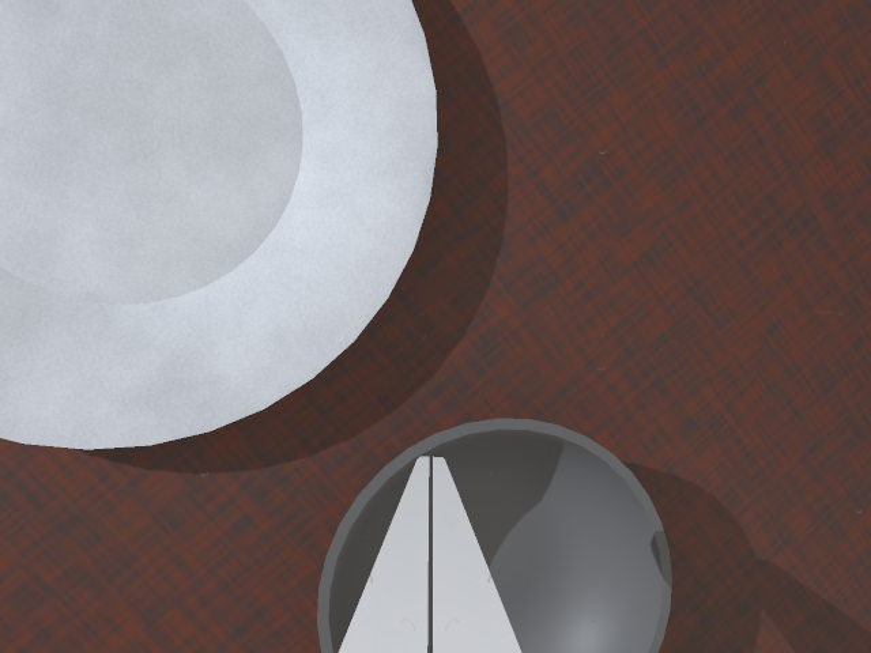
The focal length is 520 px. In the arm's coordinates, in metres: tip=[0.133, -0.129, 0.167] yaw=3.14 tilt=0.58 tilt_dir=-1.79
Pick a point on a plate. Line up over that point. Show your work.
Plate: pixel (198, 204)
Going straight down, the gripper lands at: (400, 404)
Offset right in the image ≈ -0.060 m
Offset up in the image ≈ 0.061 m
Image right, in the arm's axes = (cos(yaw), sin(yaw)) = (cos(3.14), sin(3.14)) = (-1.000, 0.002)
Image up, in the arm's axes = (-sin(yaw), cos(yaw)) = (-0.002, -1.000)
Move = offset right · image right + offset up · image up = -0.060 · (-1.000, 0.002) + 0.061 · (-0.002, -1.000) = (0.060, -0.061) m
Goal = tip + move = (0.133, -0.129) + (0.060, -0.061) = (0.193, -0.190) m
Distance to move = √(0.060² + (-0.061)²) = 0.086 m
Lined up before moving (within 0.02 m)? 0.086 ≥ 0.02, so no
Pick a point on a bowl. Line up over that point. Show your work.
Bowl: pixel (531, 533)
Going straight down, the gripper lands at: (400, 404)
Offset right in the image ≈ 0.043 m
Offset up in the image ≈ -0.044 m
Image right, in the arm's axes = (cos(yaw), sin(yaw)) = (cos(3.14), sin(3.14)) = (-1.000, 0.002)
Image up, in the arm's axes = (-sin(yaw), cos(yaw)) = (-0.002, -1.000)
Move = offset right · image right + offset up · image up = 0.043 · (-1.000, 0.002) + (-0.044) · (-0.002, -1.000) = (-0.043, 0.044) m
Goal = tip + move = (0.133, -0.129) + (-0.043, 0.044) = (0.090, -0.085) m
Distance to move = √((-0.043)² + 0.044²) = 0.062 m
Lined up before moving (within 0.02 m)? 0.062 ≥ 0.02, so no
